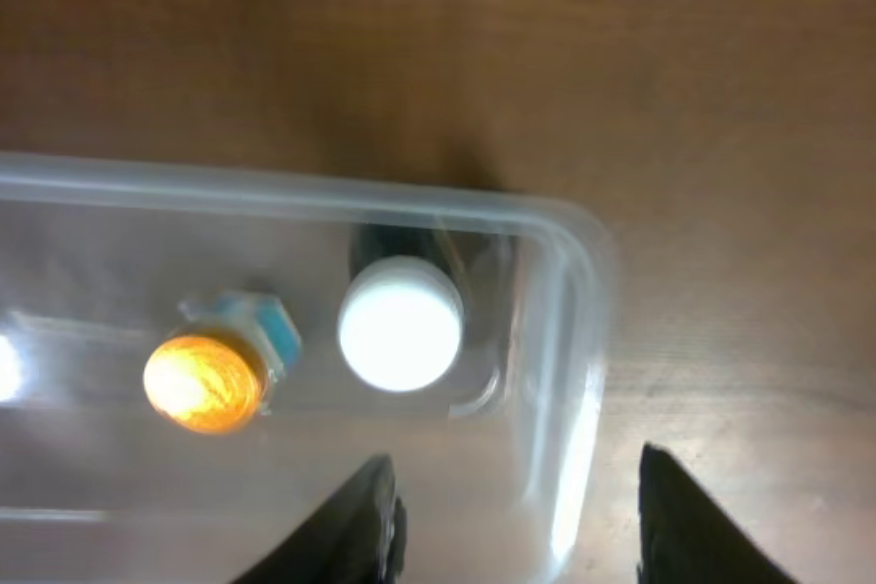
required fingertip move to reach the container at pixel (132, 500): 185 millimeters to the left, 136 millimeters down and 123 millimeters forward
